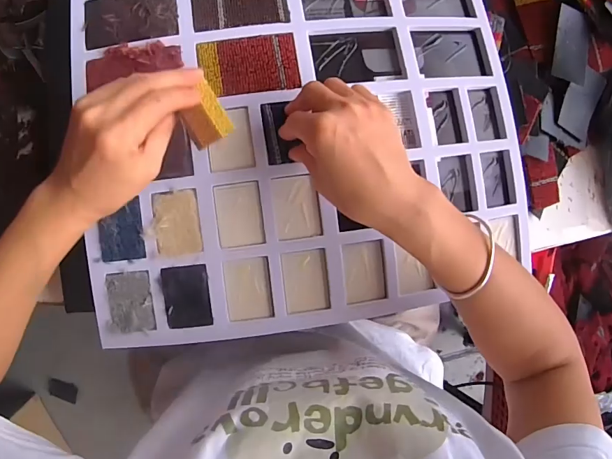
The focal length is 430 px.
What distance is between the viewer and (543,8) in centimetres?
40.8

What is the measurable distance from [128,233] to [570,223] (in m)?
0.52

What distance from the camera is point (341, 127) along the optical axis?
27.6 centimetres

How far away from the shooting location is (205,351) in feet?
1.64

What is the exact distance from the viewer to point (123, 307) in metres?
0.34

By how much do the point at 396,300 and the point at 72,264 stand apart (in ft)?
0.95

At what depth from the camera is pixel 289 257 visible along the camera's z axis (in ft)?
1.20

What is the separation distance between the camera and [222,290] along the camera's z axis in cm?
35.6

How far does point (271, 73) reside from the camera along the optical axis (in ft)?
1.16

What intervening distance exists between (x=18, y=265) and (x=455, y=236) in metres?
0.31

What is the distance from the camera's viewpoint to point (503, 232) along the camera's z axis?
1.316 ft

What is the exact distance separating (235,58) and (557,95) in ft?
1.26

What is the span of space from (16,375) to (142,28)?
4.118 ft

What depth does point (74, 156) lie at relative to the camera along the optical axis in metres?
0.24

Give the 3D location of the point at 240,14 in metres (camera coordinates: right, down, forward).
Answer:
(-0.053, -0.192, 0.346)

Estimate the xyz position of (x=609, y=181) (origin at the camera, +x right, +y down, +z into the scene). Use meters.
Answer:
(0.420, -0.051, 0.474)

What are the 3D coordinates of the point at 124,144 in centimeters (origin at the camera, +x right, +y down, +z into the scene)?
(-10.8, -5.1, 23.7)
